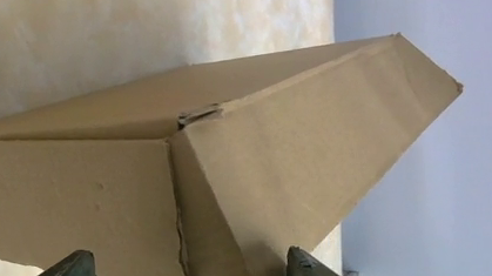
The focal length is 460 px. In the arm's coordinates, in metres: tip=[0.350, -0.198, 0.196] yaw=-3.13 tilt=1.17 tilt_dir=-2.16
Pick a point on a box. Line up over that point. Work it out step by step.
Box: pixel (186, 174)
Going straight down, the gripper lands at: (152, 257)
Error right in the picture ≈ -0.006 m, ignoring height (the point only appears right of the landing spot because of the viewpoint)
Error up in the picture ≈ 0.028 m
Picture right, in the arm's axes = (cos(yaw), sin(yaw)) = (cos(-3.13), sin(-3.13)) = (-1.000, -0.012)
Picture up, in the arm's axes = (-sin(yaw), cos(yaw)) = (0.012, -1.000)
Move = error right * picture right + error up * picture up = -0.006 * (-1.000, -0.012) + 0.028 * (0.012, -1.000) = (0.006, -0.028) m
New position = tip + move = (0.350, -0.198) + (0.006, -0.028) = (0.356, -0.226) m
Length of the move = sqrt(0.006^2 + (-0.028)^2) = 0.029 m
Lined up to begin with (within 0.02 m)? 0.029 >= 0.02, so no
